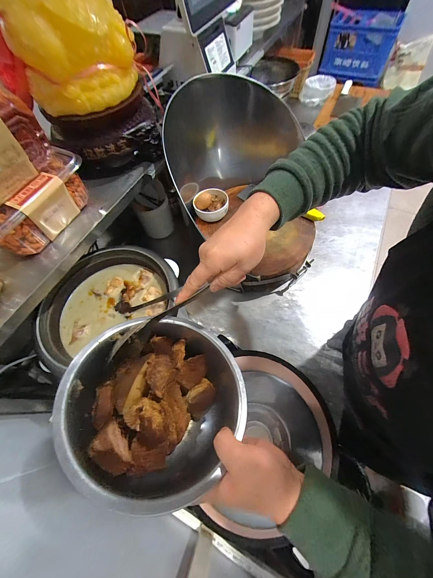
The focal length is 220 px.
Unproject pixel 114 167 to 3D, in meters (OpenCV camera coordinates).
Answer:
(-0.218, -0.260, 0.479)

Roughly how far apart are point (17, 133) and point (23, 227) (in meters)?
0.132

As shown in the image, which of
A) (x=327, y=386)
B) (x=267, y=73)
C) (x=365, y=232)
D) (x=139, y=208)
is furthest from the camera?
(x=267, y=73)

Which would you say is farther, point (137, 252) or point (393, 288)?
point (137, 252)

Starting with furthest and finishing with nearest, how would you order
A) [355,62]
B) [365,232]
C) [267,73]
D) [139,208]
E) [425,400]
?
1. [355,62]
2. [267,73]
3. [365,232]
4. [139,208]
5. [425,400]

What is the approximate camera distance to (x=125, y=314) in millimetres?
467

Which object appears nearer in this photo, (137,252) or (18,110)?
(18,110)

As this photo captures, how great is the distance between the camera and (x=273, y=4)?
0.743m

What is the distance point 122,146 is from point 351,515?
633 millimetres

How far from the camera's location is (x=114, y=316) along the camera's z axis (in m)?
0.467

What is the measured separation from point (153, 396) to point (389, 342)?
30.1 centimetres

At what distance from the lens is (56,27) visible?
308 mm

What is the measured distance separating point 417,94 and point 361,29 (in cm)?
203.0

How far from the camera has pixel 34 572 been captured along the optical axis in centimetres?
20.9

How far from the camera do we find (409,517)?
597mm

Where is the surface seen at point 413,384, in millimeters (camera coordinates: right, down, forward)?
(202, 98, 228)

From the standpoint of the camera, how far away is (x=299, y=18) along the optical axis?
108.6 cm

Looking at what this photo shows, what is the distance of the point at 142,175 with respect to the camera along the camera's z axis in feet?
1.602

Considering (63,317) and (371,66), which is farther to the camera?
(371,66)

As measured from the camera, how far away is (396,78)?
1506mm

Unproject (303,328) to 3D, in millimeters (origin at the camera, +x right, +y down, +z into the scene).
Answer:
(236, 108, 608)

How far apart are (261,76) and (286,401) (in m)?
1.386

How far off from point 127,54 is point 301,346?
70.0 cm
